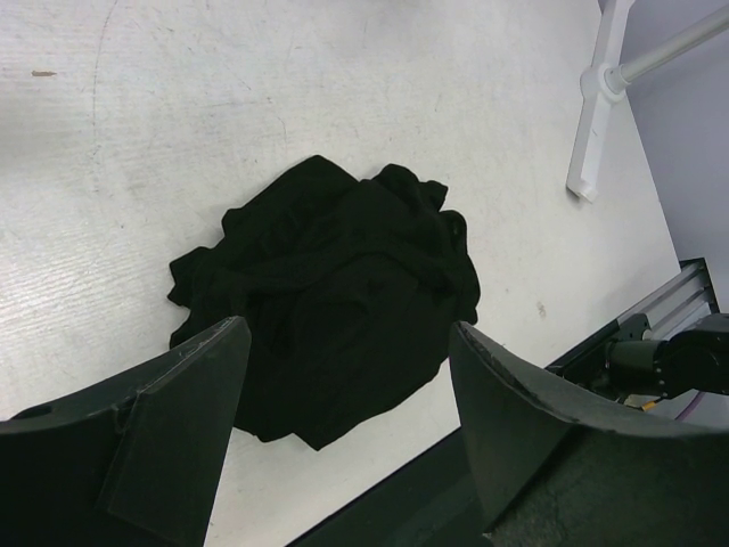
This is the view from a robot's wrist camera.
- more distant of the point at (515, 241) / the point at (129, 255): the point at (515, 241)
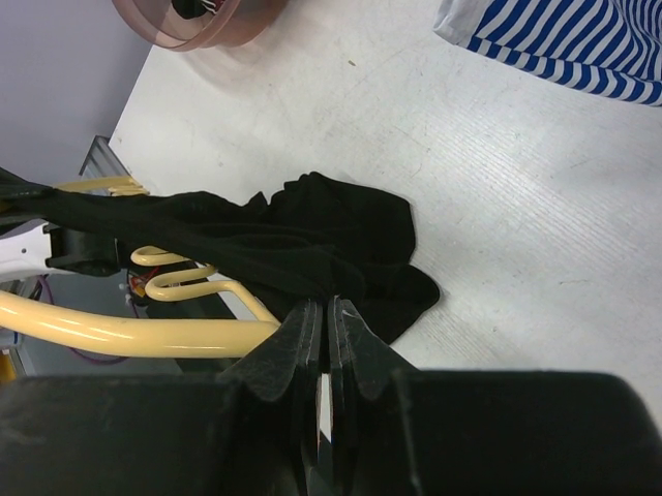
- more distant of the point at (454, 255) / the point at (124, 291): the point at (124, 291)
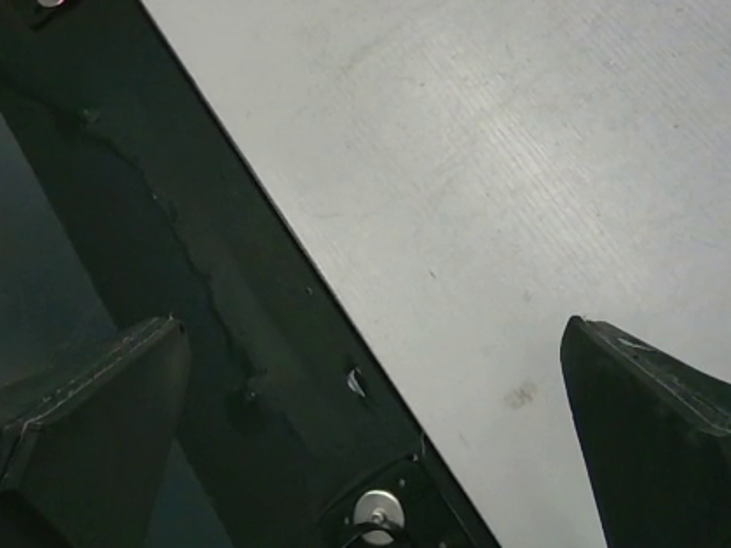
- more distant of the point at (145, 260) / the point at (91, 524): the point at (145, 260)
